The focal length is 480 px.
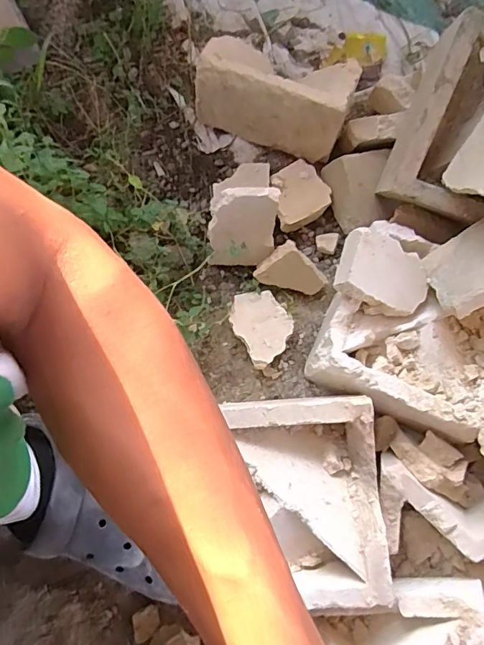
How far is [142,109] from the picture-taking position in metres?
0.68

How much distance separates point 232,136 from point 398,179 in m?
0.26

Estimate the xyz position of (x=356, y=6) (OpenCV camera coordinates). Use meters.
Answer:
(0.175, -0.482, 0.737)

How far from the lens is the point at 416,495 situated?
522 mm

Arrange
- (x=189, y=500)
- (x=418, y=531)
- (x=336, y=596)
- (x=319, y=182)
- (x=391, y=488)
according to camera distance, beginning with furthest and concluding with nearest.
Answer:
(x=319, y=182) → (x=418, y=531) → (x=391, y=488) → (x=336, y=596) → (x=189, y=500)

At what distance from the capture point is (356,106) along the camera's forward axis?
71.5 centimetres

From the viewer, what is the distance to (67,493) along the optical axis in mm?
408

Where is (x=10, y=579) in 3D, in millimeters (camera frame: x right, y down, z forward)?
(-266, 295, 557)

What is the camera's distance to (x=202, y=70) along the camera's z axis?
0.61 metres

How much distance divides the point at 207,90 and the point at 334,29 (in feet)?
0.82

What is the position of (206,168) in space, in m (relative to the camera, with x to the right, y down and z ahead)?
(-0.050, -0.216, 0.679)

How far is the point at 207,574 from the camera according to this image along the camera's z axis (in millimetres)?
182

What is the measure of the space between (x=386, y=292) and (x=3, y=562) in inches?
21.06

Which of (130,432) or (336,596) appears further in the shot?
(336,596)

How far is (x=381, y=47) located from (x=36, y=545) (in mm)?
767

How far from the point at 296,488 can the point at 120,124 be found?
53.1 centimetres

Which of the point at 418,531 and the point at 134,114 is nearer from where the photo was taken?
the point at 418,531

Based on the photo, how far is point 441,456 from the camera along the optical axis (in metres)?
0.54

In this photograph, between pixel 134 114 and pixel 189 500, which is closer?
pixel 189 500

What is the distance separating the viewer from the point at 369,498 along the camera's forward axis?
499mm

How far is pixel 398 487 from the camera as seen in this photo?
0.52 meters

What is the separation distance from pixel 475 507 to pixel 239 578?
1.610ft

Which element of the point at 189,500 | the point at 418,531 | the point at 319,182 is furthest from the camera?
the point at 319,182
